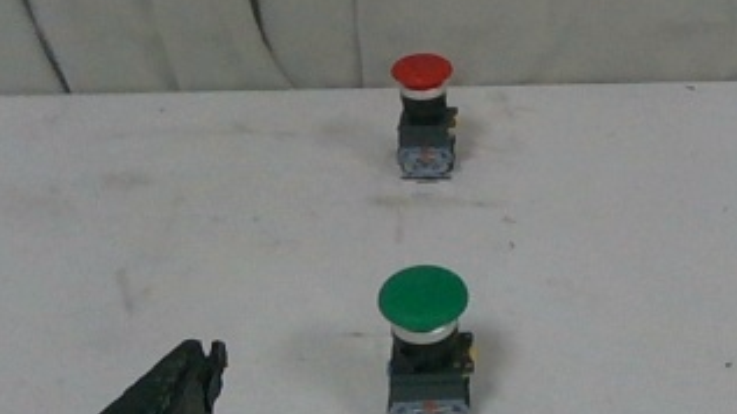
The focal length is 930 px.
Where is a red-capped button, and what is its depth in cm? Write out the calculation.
Location: (419, 73)
Opposite edges: (391, 72), (452, 72)
Span in the image = 452 - 391 = 61 px
Real span ≈ 3.8 cm
Distance = focal length · real span / span in the image = 930 · 3.8 / 61 = 57.9 cm
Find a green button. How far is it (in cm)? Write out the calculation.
Location: (424, 298)
Opposite edges: (380, 300), (466, 300)
Span in the image = 466 - 380 = 86 px
Real span ≈ 3.7 cm
Distance = focal length · real span / span in the image = 930 · 3.7 / 86 = 40.0 cm
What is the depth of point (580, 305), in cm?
50.1
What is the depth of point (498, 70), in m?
0.706
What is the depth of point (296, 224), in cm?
57.0
